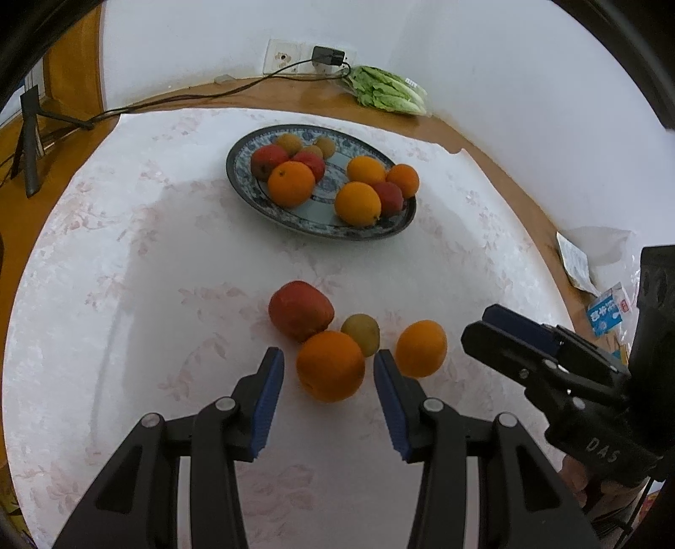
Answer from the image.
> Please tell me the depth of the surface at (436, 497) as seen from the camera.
4 cm
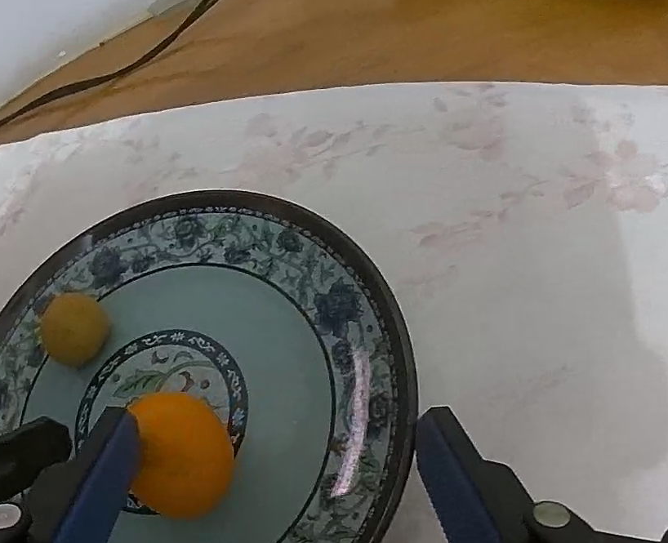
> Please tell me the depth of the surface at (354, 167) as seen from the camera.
21 cm
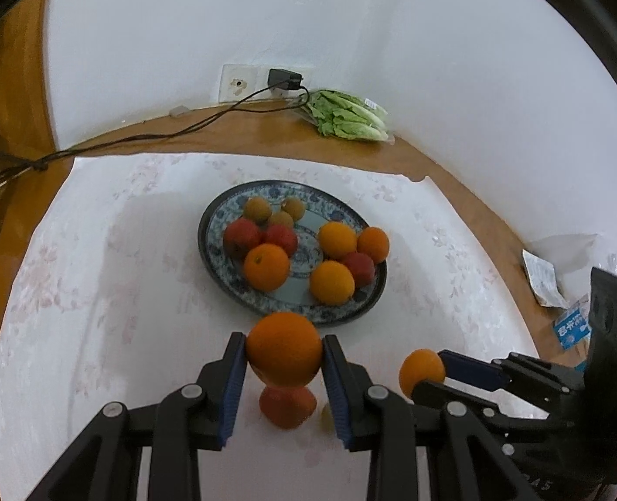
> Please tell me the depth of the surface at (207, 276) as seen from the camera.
20 cm
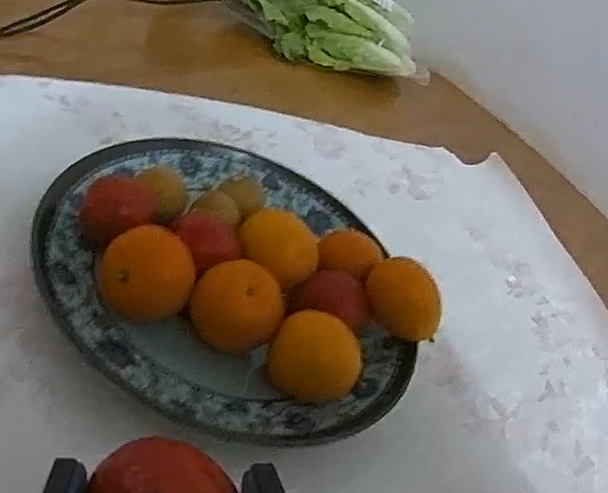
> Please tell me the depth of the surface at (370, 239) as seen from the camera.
26 cm
